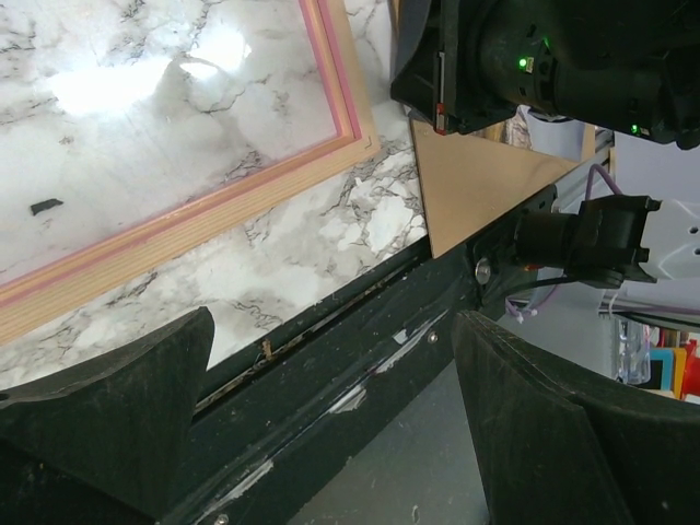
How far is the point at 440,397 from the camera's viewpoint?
1.482 ft

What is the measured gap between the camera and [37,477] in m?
0.064

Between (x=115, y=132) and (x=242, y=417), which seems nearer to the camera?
(x=115, y=132)

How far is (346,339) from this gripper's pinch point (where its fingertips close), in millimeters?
207

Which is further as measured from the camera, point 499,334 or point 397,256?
point 397,256

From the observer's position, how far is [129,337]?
9.35 inches

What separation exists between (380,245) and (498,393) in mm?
261

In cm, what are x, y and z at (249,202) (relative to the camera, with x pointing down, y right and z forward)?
(-3.8, -6.1, 25.4)

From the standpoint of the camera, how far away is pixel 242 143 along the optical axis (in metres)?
0.265

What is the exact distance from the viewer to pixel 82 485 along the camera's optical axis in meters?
0.075

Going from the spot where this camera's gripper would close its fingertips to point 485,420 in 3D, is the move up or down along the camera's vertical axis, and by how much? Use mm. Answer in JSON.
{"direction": "down", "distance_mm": 22}

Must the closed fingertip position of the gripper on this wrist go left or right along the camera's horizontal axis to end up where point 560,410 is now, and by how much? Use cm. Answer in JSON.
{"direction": "right", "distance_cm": 4.3}

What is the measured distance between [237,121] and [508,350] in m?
0.221

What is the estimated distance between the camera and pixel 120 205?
0.737 feet

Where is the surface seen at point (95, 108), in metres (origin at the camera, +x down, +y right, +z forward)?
(-0.079, -0.128, 0.211)

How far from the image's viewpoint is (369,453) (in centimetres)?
38.7

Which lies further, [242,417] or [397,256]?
[397,256]

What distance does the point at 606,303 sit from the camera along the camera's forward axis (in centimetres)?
74.6

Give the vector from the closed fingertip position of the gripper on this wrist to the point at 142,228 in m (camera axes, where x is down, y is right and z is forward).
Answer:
(-0.040, -0.107, 0.082)

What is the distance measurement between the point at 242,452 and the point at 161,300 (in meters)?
0.127

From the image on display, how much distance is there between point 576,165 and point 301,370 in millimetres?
502

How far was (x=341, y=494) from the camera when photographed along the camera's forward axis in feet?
1.216

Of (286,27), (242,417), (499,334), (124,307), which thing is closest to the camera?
(499,334)

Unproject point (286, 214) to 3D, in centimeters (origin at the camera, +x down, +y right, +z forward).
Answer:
(-3.6, -4.6, 29.5)

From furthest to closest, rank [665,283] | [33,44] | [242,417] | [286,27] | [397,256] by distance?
[665,283] → [397,256] → [242,417] → [286,27] → [33,44]

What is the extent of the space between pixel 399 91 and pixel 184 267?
0.201 metres

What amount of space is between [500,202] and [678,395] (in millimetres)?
1073
